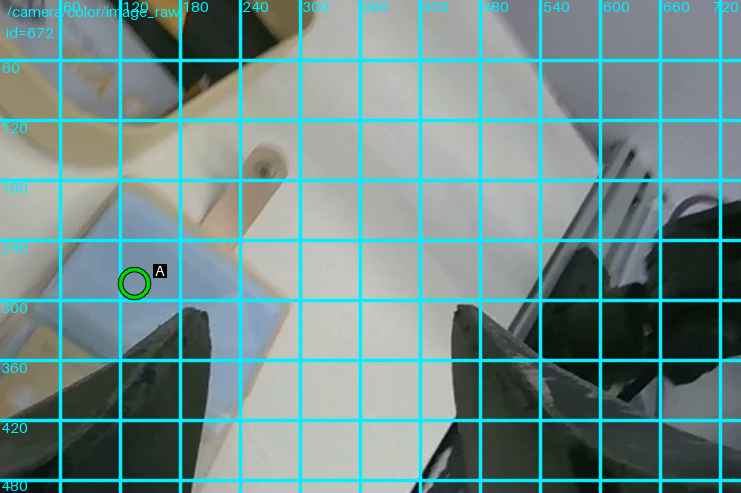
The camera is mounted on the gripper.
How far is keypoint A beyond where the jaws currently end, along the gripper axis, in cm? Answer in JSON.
{"answer_cm": 8.9}
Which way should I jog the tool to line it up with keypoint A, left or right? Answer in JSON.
{"answer": "left"}
